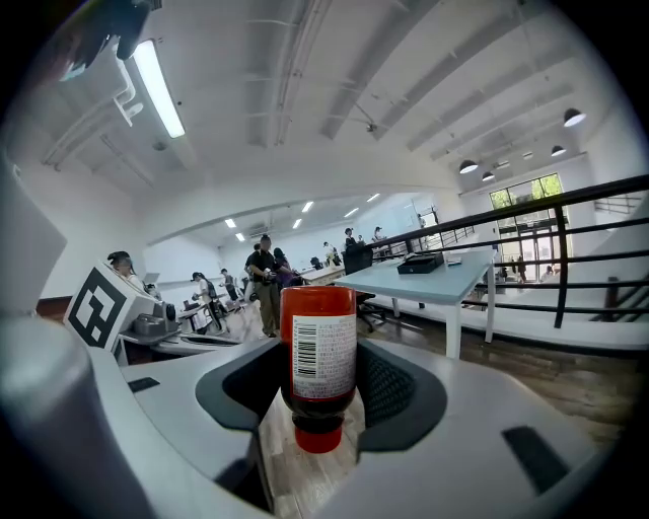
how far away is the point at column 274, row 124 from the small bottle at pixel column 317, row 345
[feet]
Straight line: 10.1 ft.
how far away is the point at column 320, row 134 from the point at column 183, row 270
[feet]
Straight line: 15.7 ft.
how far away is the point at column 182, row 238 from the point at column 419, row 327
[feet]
Straight line: 18.9 ft.
